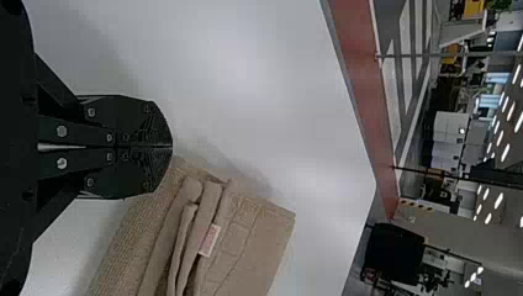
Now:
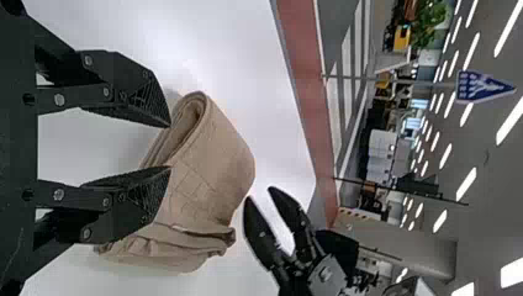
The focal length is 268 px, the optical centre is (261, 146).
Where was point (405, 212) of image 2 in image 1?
[479, 202]
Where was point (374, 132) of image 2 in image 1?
[439, 114]
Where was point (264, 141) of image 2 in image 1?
[311, 151]
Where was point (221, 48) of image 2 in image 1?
[244, 41]
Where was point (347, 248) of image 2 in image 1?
[410, 242]
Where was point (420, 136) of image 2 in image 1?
[498, 115]
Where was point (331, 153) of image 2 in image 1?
[389, 140]
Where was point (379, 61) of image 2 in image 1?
[445, 32]
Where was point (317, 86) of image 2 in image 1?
[372, 69]
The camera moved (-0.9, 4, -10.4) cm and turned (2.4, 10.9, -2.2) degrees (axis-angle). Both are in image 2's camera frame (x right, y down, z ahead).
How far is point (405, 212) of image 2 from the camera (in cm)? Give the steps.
In image 1: (479, 202)
Lens distortion: small
Without the rotation = (479, 202) rotated by (-2.4, -10.9, 2.2) degrees = (404, 213)
Parallax in x = 404 − 405 = -1 px, too small to triangulate
Estimated depth ≈ 883.5 cm
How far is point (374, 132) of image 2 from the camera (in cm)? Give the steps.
In image 1: (439, 114)
Lens distortion: small
Without the rotation = (439, 114) rotated by (-2.4, -10.9, 2.2) degrees = (373, 133)
Parallax in x = 373 − 374 = -1 px, too small to triangulate
Estimated depth ≈ 790.4 cm
